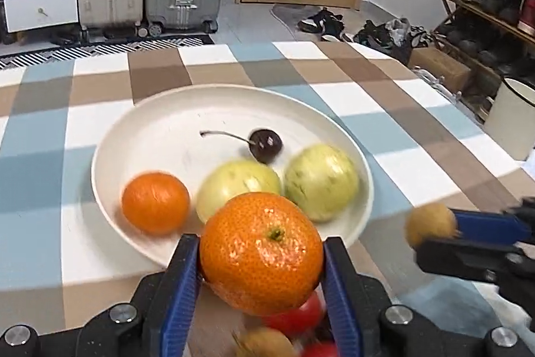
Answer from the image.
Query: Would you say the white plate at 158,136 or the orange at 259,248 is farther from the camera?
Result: The white plate
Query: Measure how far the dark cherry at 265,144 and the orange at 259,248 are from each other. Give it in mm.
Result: 179 millimeters
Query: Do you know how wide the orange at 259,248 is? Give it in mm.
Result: 39 millimeters
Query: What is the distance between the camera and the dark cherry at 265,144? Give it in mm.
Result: 278 millimeters
